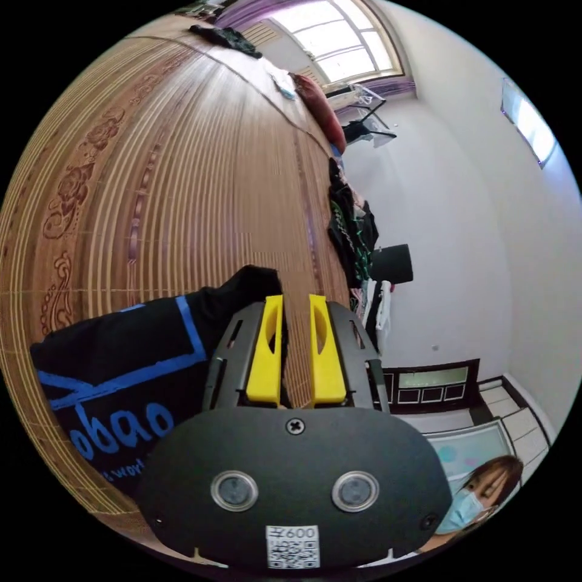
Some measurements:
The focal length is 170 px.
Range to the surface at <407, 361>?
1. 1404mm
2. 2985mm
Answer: 2. 2985mm
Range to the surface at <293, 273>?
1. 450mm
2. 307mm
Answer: 1. 450mm
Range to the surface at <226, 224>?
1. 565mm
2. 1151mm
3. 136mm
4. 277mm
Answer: 4. 277mm
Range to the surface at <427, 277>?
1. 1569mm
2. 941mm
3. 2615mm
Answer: 3. 2615mm
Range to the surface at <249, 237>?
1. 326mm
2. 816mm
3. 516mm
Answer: 1. 326mm
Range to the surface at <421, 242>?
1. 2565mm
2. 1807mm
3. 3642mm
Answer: 1. 2565mm
